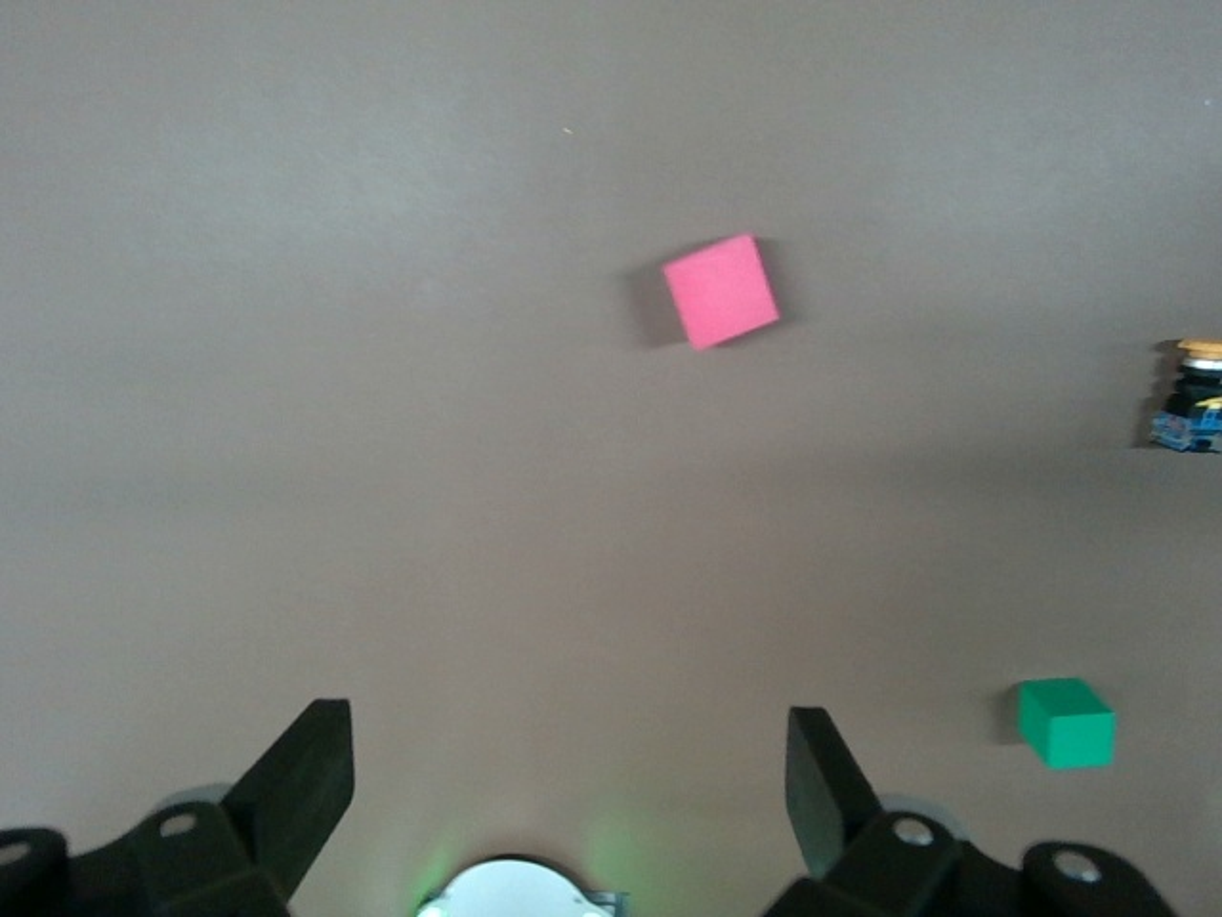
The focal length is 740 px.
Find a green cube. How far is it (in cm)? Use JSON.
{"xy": [1062, 723], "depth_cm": 57.9}
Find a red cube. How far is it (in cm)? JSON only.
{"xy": [720, 293], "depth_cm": 48.5}
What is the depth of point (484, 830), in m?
0.692
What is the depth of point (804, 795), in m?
0.136
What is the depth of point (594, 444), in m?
0.579
